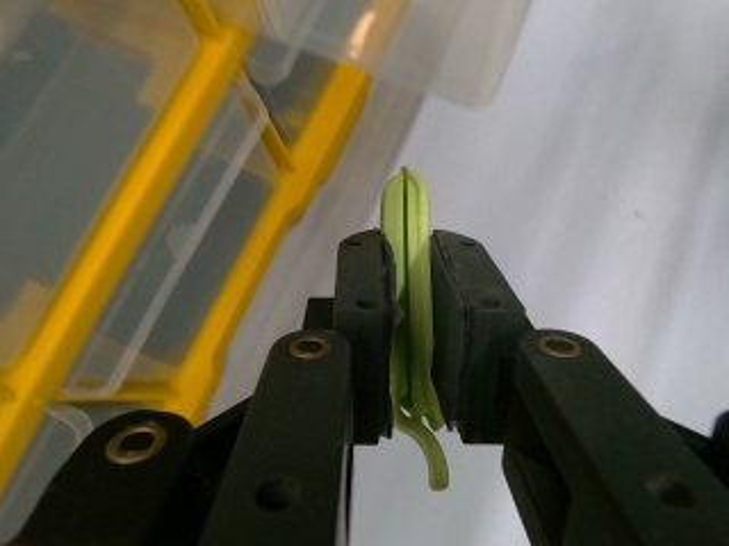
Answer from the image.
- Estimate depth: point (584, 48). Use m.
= 0.275
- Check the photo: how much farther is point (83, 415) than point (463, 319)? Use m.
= 0.081
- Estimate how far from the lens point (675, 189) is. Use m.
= 0.251
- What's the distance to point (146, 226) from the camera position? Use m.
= 0.154
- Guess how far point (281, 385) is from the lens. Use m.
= 0.065
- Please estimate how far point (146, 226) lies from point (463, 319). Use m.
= 0.114
